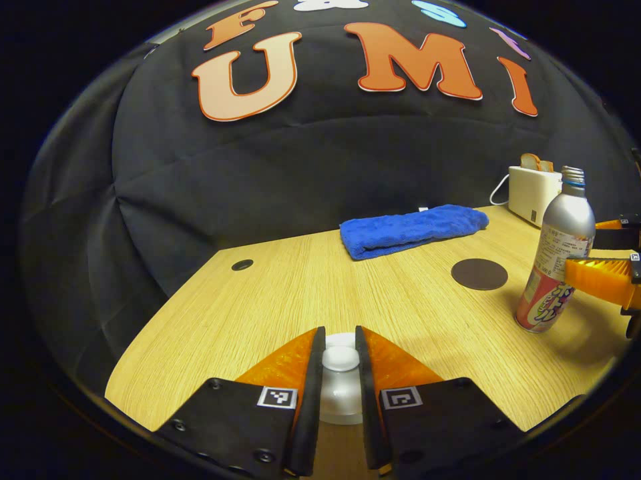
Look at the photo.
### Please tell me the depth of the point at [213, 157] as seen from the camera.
48.2 cm

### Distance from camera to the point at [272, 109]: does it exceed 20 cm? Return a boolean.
true

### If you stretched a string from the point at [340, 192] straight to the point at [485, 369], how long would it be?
52.0 cm

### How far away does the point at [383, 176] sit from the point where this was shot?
51.7 cm

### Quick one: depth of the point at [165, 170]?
46.9 cm

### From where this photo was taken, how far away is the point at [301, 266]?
44.7 cm

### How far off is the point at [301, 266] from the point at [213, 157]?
40.1 cm

